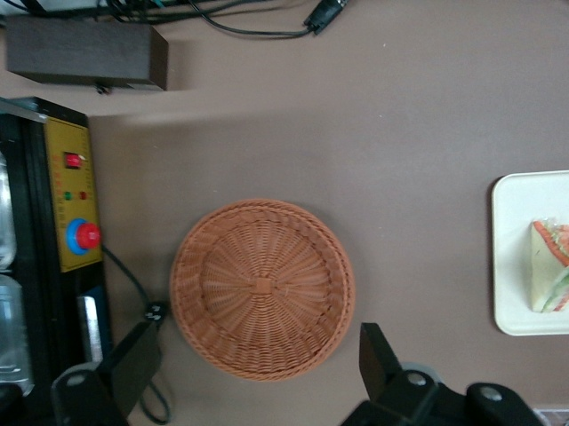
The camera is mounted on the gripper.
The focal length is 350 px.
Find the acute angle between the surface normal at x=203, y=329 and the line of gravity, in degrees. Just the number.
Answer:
56
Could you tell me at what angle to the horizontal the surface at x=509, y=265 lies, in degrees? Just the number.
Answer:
1
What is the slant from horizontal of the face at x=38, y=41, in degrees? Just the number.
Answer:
2
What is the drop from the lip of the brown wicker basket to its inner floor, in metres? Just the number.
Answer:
0.043
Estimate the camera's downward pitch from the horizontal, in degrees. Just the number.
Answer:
84
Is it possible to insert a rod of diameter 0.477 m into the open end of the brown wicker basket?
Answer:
No.
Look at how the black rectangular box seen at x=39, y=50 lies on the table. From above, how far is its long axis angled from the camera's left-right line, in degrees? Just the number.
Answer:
5
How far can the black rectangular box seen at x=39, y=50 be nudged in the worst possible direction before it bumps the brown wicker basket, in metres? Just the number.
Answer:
0.220
